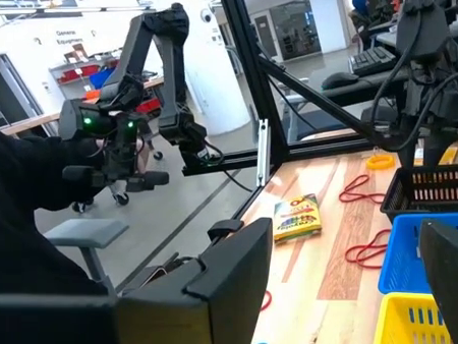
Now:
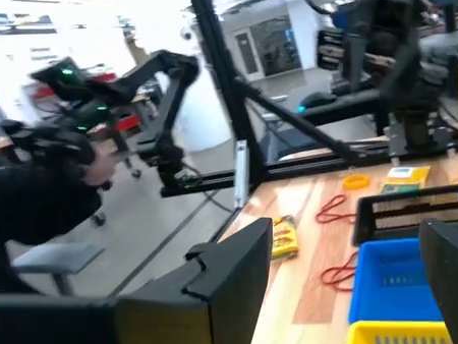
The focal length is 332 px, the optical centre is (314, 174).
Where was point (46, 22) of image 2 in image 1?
[71, 5]
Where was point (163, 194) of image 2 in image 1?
[184, 173]
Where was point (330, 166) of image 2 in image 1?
[353, 146]
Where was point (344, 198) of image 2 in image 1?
[368, 178]
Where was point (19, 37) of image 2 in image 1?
[46, 20]
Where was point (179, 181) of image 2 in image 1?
[201, 160]
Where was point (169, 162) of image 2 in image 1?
[191, 140]
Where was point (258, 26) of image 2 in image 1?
[277, 9]
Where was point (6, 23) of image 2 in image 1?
[33, 7]
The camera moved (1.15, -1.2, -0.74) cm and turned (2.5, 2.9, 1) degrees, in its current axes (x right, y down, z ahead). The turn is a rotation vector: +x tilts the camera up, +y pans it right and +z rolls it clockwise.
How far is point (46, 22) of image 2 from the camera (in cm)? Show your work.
Same point in image 1: (71, 5)
Lens distortion: small
Without the rotation = (71, 5) rotated by (-2.5, -2.9, -1) degrees = (47, 21)
Parallax in x = 47 - 46 = 1 px, too small to triangulate
Depth by eye ≈ 405.4 cm
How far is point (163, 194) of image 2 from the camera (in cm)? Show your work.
Same point in image 1: (184, 173)
Lens distortion: small
Without the rotation = (184, 173) rotated by (-2.5, -2.9, -1) degrees = (164, 190)
Parallax in y = 190 - 194 = -4 px, too small to triangulate
Depth by eye ≈ 83.5 cm
